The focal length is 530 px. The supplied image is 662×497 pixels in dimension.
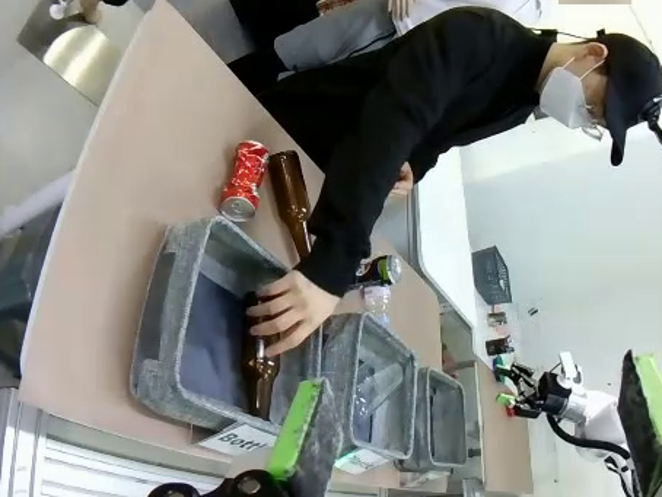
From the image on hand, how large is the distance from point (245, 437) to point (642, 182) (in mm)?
3292

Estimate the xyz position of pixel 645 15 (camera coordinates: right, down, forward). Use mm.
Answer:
(1777, -1348, 2441)

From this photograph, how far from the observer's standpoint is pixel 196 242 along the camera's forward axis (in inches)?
21.93

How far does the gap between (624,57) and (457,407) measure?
0.927 meters

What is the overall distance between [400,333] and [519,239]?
272.7cm

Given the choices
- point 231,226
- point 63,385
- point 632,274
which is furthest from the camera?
point 632,274

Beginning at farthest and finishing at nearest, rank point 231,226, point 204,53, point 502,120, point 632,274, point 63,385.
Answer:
point 632,274 > point 502,120 > point 204,53 > point 231,226 > point 63,385

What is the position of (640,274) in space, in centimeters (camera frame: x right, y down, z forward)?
(237.3, 21.2, 357.7)

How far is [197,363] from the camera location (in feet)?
2.018

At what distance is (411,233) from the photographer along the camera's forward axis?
1554mm

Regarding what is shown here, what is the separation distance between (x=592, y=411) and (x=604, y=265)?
9.946ft

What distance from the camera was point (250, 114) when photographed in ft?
2.676

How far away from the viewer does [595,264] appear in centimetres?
366.7

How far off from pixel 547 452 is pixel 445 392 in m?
2.733

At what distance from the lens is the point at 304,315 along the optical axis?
674mm

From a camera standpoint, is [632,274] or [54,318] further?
[632,274]

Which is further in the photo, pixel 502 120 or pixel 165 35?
pixel 502 120

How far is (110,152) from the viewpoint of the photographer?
21.50 inches

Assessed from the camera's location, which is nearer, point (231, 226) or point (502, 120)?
point (231, 226)

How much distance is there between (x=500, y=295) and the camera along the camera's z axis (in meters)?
2.728

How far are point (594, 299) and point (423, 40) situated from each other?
3.511 meters

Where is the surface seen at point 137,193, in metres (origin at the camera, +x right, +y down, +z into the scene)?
(-0.223, -0.062, 0.579)

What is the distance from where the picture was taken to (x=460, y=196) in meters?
2.178
